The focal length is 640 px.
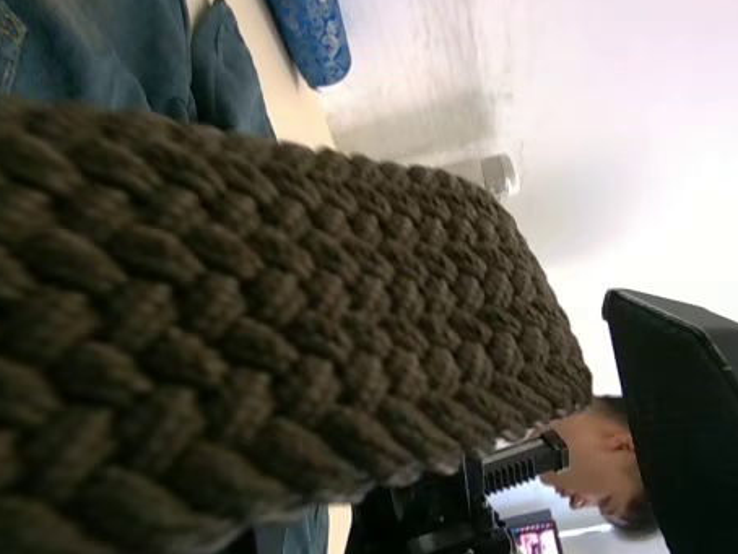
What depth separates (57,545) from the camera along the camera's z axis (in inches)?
1.72

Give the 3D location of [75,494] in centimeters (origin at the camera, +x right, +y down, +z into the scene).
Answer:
(-2.1, 1.5, 4.5)

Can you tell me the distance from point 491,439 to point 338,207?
0.03 meters

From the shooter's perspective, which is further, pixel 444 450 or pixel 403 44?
pixel 403 44

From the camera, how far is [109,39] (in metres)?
0.30

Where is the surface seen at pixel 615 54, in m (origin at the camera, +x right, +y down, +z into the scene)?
(0.283, -0.257, 0.724)

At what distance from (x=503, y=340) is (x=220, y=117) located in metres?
0.34

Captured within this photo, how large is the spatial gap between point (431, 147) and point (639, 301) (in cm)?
76.0

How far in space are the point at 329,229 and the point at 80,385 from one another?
0.03m

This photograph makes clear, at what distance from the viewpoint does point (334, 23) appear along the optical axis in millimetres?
619

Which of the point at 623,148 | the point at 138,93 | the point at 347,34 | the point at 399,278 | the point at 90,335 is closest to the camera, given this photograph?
the point at 90,335

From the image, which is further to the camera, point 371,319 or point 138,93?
point 138,93

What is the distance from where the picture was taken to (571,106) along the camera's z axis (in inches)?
30.70

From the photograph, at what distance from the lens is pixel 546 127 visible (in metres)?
0.80

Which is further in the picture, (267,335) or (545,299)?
(545,299)

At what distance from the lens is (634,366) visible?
0.280ft

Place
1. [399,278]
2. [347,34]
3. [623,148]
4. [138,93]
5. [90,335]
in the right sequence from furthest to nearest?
[623,148] > [347,34] > [138,93] > [399,278] > [90,335]

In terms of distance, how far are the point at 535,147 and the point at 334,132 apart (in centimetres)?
26.2

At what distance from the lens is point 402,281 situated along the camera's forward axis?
68 mm

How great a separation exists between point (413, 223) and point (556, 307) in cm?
2.2

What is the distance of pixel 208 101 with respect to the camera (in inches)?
14.84

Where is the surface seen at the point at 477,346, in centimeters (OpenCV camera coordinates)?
(1.2, 0.8, 7.0)

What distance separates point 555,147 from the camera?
2.712ft
